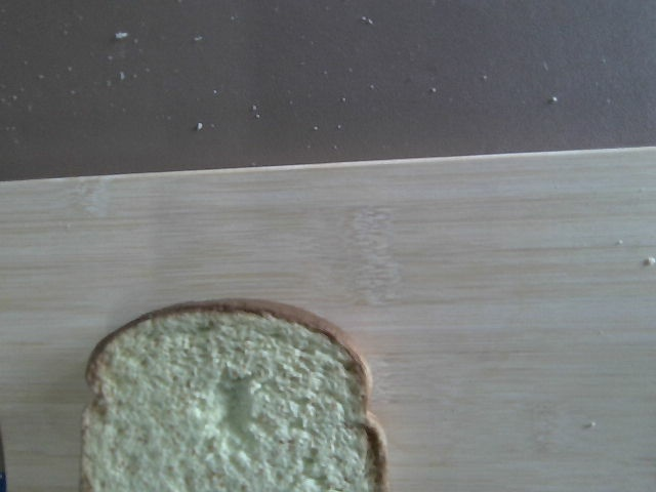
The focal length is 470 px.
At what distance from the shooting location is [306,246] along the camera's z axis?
0.626 ft

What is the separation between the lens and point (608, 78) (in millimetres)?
187

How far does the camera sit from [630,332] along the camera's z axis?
0.184 m

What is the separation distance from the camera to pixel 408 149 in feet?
0.638

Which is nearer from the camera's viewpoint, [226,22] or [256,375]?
[256,375]

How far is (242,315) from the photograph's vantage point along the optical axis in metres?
0.174

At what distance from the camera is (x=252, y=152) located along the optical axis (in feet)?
0.655

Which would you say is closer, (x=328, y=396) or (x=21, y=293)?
(x=328, y=396)

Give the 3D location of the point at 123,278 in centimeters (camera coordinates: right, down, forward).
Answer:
(-8.5, 1.4, 19.6)

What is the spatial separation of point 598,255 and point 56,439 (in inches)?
9.19

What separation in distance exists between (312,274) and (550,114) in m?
0.115

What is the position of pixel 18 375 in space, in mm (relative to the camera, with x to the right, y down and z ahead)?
(-132, 56, 201)

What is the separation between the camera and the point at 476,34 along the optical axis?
0.623 feet

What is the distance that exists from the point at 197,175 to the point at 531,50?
0.143 m

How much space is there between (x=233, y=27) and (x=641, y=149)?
16.9 cm

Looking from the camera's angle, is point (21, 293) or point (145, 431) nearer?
point (145, 431)

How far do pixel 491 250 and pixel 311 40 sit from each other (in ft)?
0.369

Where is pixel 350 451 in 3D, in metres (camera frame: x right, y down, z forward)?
(0.008, 0.076, 0.175)

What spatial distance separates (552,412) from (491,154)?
0.346 feet

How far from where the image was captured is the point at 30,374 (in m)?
0.201

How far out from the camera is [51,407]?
20.0 cm
